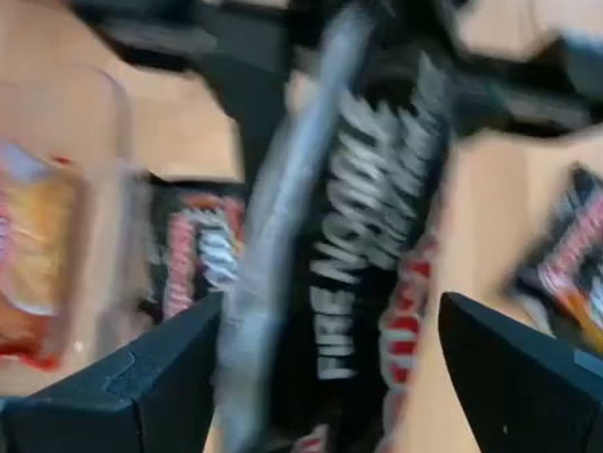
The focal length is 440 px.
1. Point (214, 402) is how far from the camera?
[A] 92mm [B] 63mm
[A]
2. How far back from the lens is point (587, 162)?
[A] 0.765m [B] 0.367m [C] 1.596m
[B]
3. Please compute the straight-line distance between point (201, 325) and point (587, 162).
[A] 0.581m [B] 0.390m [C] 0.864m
[B]
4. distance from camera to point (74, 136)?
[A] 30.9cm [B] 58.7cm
[A]
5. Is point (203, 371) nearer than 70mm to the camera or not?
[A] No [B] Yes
[A]
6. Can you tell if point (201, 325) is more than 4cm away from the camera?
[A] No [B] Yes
[B]
